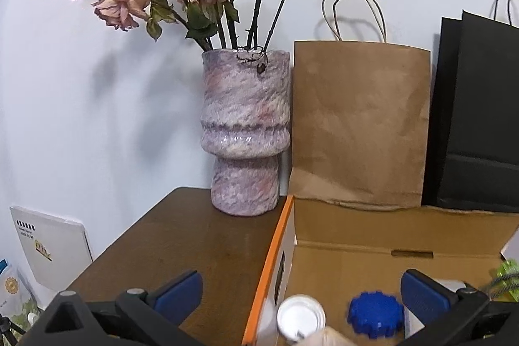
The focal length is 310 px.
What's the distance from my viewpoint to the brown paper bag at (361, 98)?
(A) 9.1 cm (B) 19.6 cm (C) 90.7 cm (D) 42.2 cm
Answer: (D)
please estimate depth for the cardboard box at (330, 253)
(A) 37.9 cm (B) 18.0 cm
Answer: (A)
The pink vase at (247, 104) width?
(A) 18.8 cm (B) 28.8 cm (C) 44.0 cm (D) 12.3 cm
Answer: (D)
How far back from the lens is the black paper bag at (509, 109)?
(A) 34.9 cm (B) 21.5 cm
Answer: (A)
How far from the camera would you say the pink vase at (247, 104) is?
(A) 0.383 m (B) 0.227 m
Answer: (A)
